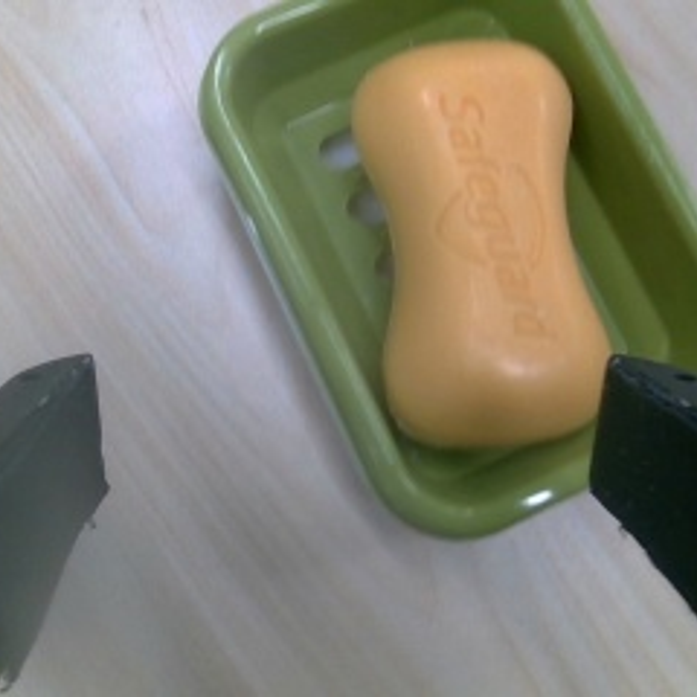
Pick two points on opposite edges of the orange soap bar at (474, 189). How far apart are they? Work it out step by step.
Real size ≈ 8.9 cm
Endpoints: (457, 45), (506, 445)
Size in the image = sqrt((506 - 457)^2 + (445 - 45)^2) = 403 px
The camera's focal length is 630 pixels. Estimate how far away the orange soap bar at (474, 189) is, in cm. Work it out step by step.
Depth = focal length * real size / size in the image = 630 * 8.9 / 403 = 13.9 cm
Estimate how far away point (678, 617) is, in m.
0.163
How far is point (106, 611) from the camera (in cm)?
16.6
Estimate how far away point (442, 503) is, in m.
0.134
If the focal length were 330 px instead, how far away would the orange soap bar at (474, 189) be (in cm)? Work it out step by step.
Depth = focal length * real size / size in the image = 330 * 8.9 / 403 = 7.3 cm
